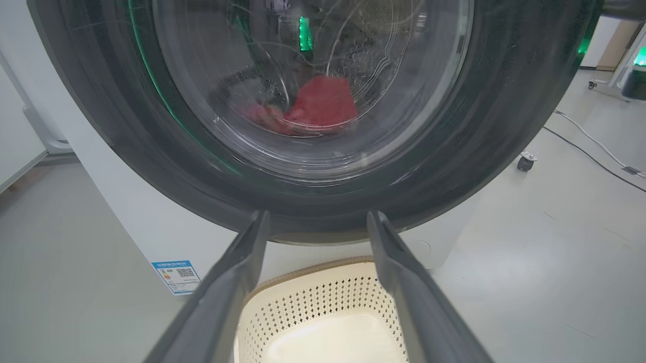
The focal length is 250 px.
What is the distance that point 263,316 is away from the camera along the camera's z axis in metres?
0.391

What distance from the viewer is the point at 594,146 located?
1.095 metres

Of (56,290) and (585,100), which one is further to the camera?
(585,100)

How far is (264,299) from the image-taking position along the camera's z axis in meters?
0.380

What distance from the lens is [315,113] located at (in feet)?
1.229

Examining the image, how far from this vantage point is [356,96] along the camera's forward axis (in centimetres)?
36.4

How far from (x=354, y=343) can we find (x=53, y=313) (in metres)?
0.596

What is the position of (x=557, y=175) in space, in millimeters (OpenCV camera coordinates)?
(864, -15, 882)

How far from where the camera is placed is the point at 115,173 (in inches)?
11.94

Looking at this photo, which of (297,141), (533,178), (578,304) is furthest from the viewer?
(533,178)

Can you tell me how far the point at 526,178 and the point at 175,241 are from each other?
1.075 m

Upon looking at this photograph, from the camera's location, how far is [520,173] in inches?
34.94

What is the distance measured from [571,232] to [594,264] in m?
0.109

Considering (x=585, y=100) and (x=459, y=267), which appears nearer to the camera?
(x=459, y=267)

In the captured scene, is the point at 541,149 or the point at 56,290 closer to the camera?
the point at 56,290

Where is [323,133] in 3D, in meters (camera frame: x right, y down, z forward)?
(0.000, -0.067, 0.370)

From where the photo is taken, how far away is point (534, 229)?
2.199ft

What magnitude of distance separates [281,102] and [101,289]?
55.6 cm

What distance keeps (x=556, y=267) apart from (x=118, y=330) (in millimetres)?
953

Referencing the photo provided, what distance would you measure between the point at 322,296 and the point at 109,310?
0.427 metres

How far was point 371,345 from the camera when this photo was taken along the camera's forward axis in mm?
427

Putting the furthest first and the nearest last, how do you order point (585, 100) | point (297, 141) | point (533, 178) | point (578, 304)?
1. point (585, 100)
2. point (533, 178)
3. point (578, 304)
4. point (297, 141)

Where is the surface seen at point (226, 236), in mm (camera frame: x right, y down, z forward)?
(-155, 93, 396)
